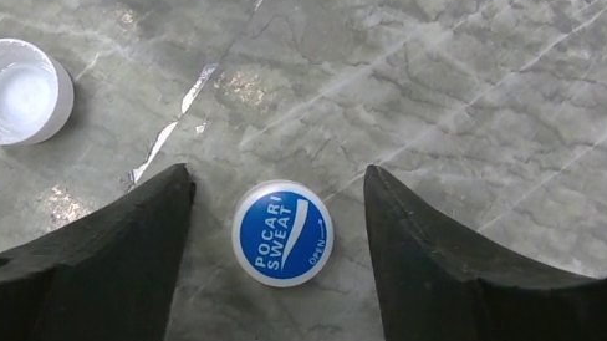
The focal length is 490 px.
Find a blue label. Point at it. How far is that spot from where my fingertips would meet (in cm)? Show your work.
Where the fingertips would meet: pixel (273, 178), depth ≈ 14.9 cm
Blue label: pixel (284, 227), depth ≈ 14.0 cm
Forward = object depth − fingertip depth = 14.0 − 14.9 = -0.9 cm
Right of the fingertips ≈ 0.3 cm
Down from the fingertips ≈ 1.3 cm
Total distance = √(forward² + right² + down²) = √((-0.9)² + 0.3² + 1.3²) = 1.6 cm
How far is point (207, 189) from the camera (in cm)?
15.3
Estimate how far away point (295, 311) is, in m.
0.149
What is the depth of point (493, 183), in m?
0.157
